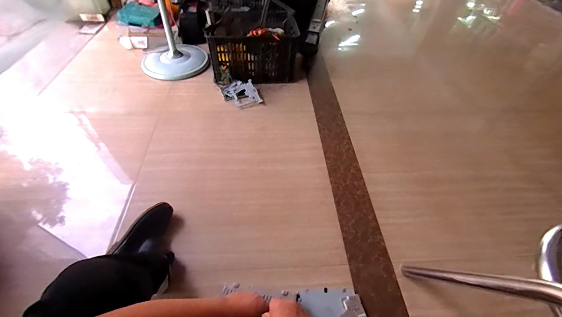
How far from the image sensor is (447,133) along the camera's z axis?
1359mm

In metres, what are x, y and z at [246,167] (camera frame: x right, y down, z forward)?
(-0.154, 0.042, 1.133)

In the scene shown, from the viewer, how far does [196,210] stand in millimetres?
996

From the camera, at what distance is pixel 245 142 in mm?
1239

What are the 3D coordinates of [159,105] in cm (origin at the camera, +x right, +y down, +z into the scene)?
(-66.4, -29.1, 138.9)

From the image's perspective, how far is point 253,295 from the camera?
54.2 centimetres

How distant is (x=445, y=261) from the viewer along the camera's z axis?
34.99 inches

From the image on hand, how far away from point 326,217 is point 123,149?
1004 mm

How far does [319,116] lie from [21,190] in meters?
1.37

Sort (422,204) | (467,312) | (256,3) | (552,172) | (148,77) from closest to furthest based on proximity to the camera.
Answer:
1. (467,312)
2. (422,204)
3. (552,172)
4. (148,77)
5. (256,3)

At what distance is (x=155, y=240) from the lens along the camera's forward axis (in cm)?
87.0

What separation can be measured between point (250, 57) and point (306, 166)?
0.74 metres

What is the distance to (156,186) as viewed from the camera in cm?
104.4

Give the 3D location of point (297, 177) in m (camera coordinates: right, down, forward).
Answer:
(0.073, 0.084, 1.109)

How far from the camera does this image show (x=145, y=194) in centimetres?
101.1

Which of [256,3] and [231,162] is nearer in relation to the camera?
[231,162]

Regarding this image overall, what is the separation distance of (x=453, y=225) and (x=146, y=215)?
1136 mm

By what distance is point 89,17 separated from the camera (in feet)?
6.37

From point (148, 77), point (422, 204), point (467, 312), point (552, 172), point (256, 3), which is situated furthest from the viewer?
point (256, 3)

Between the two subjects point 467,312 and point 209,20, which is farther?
point 209,20

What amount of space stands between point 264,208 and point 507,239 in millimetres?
928

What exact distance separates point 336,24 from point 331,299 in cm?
227.6

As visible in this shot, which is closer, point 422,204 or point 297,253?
point 297,253
